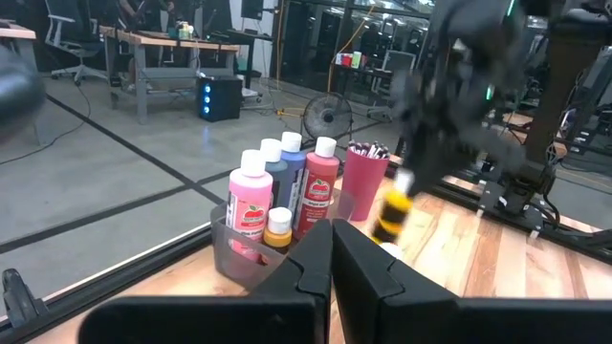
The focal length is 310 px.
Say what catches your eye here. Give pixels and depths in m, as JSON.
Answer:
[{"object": "pink bottle", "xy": [251, 203], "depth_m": 0.341}, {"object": "red cup", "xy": [364, 180], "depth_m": 0.537}, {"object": "grey tray", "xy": [239, 256], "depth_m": 0.367}]

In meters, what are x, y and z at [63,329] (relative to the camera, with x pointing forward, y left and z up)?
(0.295, 0.235, -0.149)

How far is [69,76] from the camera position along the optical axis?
4.128m

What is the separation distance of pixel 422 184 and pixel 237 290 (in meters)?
0.254

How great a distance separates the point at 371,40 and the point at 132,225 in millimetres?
4141

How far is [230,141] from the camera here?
3.142 meters

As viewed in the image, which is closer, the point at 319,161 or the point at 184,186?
the point at 319,161

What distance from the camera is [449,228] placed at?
0.611 meters

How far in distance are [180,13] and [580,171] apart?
488.2cm

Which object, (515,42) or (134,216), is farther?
(134,216)

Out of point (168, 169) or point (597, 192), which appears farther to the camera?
point (597, 192)

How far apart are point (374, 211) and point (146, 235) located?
1494 mm

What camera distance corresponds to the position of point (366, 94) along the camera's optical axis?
472.9 centimetres

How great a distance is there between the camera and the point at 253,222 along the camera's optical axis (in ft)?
1.152

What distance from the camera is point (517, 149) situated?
288 millimetres

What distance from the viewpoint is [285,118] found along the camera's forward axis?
418.6 centimetres

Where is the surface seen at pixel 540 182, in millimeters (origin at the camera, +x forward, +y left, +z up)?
(615, -468, -16)

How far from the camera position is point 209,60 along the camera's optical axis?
141.71 inches
